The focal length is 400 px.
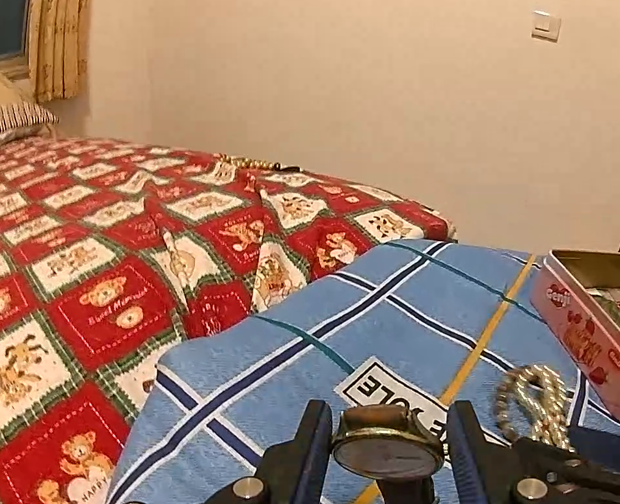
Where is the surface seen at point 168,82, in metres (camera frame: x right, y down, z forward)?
(-0.794, -0.924, 1.942)

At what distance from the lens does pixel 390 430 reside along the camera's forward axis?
0.099m

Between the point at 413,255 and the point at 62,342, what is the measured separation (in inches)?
11.23

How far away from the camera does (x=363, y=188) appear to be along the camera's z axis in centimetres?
60.4

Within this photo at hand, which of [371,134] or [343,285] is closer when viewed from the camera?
[343,285]

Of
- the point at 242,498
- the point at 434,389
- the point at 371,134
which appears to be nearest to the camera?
the point at 242,498

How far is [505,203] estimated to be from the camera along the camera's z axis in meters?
1.266

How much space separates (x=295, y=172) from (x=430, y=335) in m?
0.464

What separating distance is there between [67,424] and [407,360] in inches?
8.18

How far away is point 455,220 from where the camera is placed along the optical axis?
1.392 metres

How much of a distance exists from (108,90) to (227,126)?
2.629ft

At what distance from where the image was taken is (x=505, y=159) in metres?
1.214

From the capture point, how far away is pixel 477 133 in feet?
4.060

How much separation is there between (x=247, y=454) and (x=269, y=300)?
0.153m

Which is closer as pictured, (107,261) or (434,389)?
(434,389)

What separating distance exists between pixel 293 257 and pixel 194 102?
180.5 cm

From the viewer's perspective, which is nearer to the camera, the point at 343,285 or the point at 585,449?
the point at 585,449

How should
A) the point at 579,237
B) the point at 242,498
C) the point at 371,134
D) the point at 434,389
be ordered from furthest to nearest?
the point at 371,134
the point at 579,237
the point at 434,389
the point at 242,498

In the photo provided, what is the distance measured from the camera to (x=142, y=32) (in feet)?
6.142

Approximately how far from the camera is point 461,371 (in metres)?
0.223

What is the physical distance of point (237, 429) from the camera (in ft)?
0.546

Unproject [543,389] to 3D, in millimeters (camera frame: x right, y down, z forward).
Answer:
(139, 81, 200)

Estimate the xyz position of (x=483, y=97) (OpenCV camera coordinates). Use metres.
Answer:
(0.548, -0.539, 1.184)
